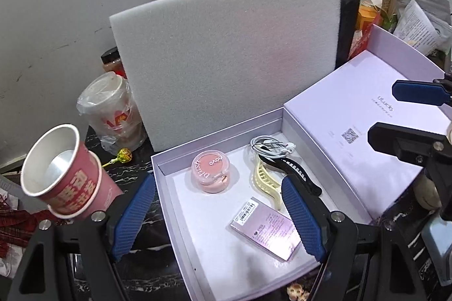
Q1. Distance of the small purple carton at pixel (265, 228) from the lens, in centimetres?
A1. 22.2 cm

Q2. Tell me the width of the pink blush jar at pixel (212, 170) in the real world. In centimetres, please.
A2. 5.5 cm

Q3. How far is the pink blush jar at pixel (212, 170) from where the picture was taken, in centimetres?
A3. 27.6 cm

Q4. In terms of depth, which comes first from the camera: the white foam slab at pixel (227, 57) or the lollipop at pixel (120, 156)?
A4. The white foam slab

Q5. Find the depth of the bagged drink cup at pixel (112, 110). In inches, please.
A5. 11.6 in

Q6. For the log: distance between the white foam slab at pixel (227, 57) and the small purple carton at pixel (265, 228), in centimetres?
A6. 23.3 cm

